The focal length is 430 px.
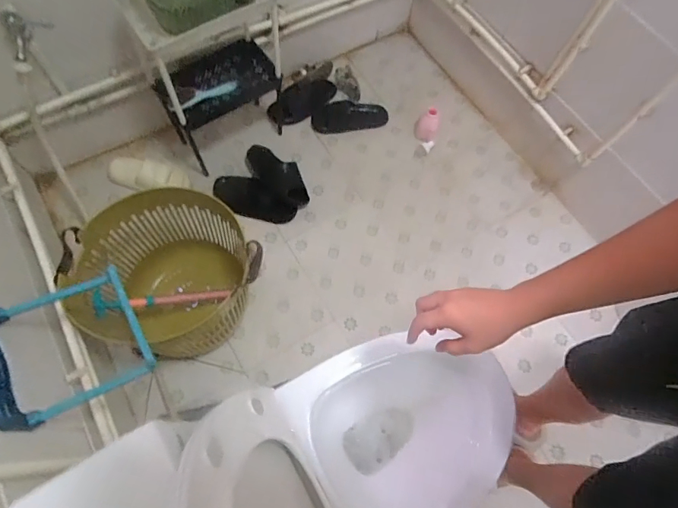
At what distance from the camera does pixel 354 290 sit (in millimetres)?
1298

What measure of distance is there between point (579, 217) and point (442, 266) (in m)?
0.477

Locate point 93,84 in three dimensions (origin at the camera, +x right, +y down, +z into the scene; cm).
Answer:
(-66.4, -45.7, 115.3)

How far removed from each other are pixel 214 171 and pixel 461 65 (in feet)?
3.304

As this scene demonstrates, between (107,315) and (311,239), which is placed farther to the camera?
(311,239)

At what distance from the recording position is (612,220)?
1.334m

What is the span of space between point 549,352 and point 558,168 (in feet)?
1.953

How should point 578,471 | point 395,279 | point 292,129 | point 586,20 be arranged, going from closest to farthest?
1. point 578,471
2. point 586,20
3. point 395,279
4. point 292,129

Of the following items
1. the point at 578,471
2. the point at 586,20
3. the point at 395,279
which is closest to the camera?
the point at 578,471

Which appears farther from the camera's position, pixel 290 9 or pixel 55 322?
pixel 290 9

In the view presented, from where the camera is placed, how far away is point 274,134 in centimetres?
146.8

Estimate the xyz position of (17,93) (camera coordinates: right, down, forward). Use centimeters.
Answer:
(-81.6, -40.8, 108.2)

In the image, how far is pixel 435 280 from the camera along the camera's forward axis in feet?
4.418

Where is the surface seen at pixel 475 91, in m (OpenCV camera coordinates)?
(0.516, -0.614, 1.615)

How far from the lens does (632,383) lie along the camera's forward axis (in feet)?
2.264

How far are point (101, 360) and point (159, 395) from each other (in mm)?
170

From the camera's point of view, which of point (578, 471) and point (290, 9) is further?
point (290, 9)

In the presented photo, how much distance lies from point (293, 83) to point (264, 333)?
2.840ft

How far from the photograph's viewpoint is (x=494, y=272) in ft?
4.454

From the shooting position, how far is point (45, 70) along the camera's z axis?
3.443 feet

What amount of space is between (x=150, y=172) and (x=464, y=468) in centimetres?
117.4

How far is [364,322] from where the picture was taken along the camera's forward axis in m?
1.262

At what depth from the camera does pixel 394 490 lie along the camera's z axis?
891mm
